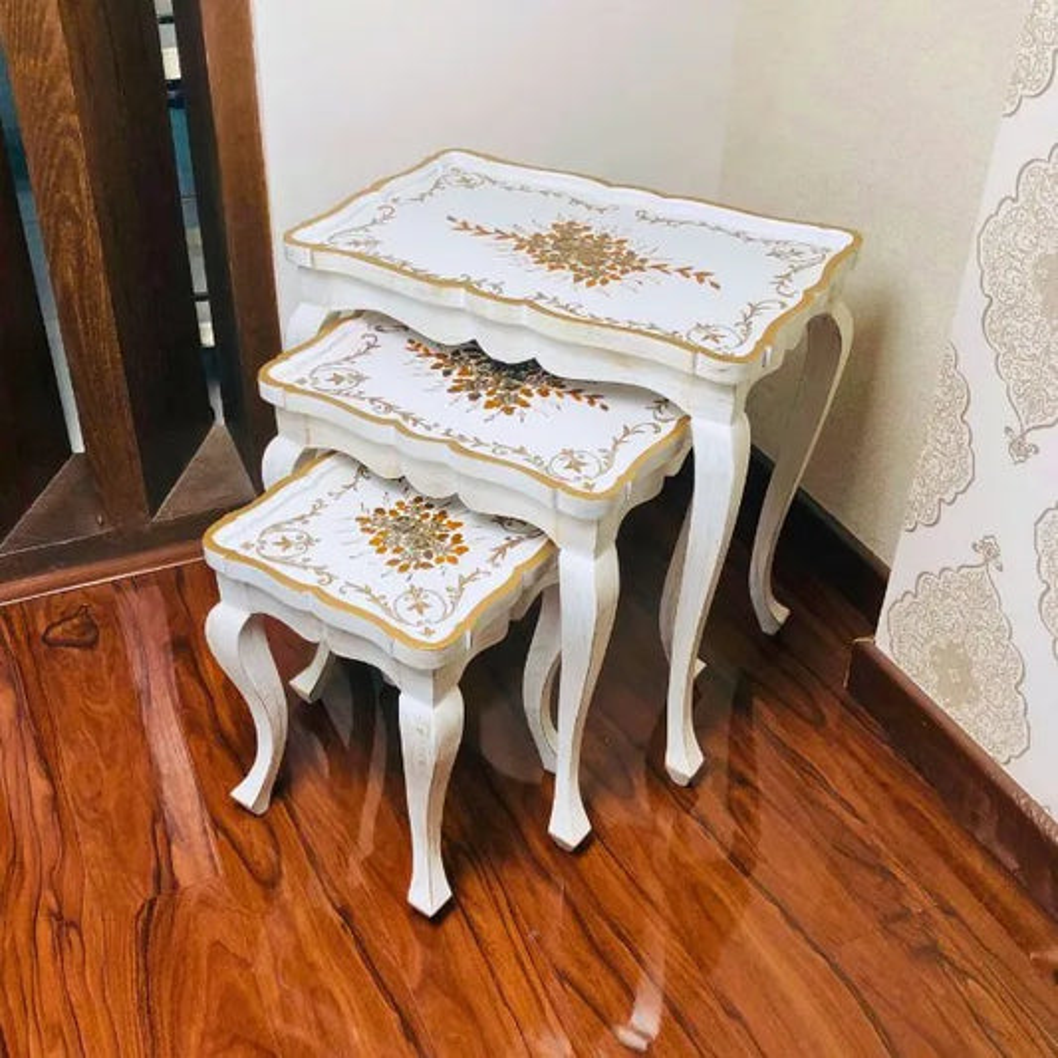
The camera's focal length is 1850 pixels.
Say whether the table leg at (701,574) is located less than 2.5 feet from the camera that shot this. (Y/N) N.
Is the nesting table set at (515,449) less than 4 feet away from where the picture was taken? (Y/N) N.
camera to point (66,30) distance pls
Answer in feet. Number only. 6.4
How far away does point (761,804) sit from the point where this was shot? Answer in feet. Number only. 6.6
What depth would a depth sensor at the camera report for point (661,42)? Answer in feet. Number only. 7.3
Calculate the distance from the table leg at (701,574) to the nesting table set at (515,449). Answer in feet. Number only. 0.8
